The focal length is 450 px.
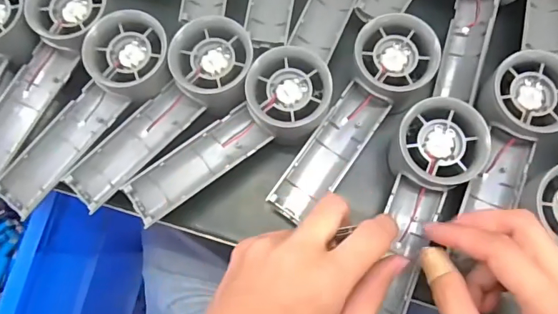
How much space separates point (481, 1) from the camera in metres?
0.313

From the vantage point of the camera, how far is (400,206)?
11.94 inches

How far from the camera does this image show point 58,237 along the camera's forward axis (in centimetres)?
50.5

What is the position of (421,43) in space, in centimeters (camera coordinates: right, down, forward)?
(9.9, -7.9, 30.0)

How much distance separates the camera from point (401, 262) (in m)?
0.263

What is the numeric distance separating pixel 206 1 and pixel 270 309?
0.781ft

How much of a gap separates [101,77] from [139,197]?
8.6 cm

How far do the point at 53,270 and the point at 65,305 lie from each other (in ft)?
0.185

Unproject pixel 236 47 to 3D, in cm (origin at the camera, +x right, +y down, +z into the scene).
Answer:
(-3.0, -7.8, 31.4)

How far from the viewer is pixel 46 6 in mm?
325

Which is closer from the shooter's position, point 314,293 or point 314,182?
point 314,293

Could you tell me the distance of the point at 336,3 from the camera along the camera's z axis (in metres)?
0.340

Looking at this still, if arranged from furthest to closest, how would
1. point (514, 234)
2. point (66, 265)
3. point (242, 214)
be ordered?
point (66, 265) → point (242, 214) → point (514, 234)

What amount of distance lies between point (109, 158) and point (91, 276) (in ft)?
1.035

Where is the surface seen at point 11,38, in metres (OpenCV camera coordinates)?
(-0.195, -0.088, 0.333)

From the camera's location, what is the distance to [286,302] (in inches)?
8.65

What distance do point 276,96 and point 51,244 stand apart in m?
0.336

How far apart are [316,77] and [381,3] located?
9.2cm

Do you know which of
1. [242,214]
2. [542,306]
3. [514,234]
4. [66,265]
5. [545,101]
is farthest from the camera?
[66,265]

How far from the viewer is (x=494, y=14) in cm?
30.9

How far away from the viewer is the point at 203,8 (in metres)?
0.345

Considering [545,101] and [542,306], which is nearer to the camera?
[542,306]

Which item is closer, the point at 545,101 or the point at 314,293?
the point at 314,293
